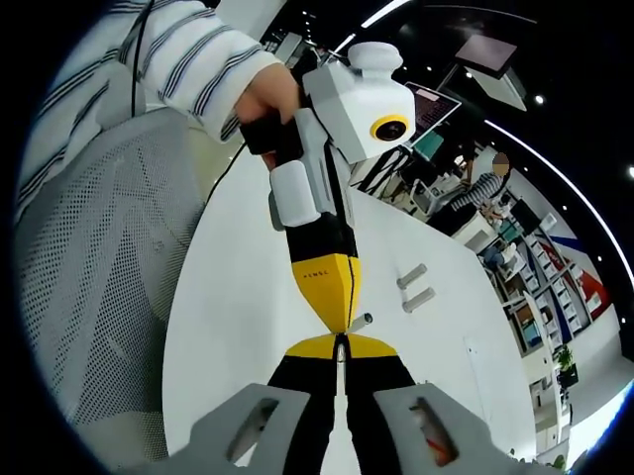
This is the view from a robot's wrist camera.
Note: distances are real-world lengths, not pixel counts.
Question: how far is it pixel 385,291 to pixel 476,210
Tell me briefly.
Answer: Roughly 189 centimetres in a straight line.

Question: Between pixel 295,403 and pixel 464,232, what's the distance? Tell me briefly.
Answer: roughly 363 centimetres

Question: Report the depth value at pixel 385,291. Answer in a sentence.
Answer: It's 37 centimetres away.

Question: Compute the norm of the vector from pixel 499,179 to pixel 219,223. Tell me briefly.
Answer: Roughly 208 centimetres.

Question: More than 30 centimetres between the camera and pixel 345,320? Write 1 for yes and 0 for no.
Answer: 0

